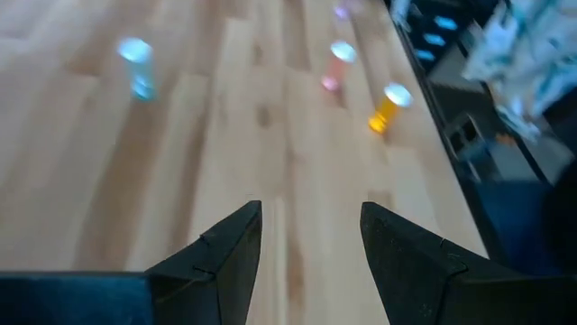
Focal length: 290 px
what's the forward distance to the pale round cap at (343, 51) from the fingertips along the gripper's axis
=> 11.9 inches.
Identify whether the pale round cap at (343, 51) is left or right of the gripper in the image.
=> Right.
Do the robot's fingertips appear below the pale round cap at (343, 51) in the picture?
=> Yes.
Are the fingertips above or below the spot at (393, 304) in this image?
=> Above.
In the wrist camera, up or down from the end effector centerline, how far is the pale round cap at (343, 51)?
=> Up by 2.6 inches.
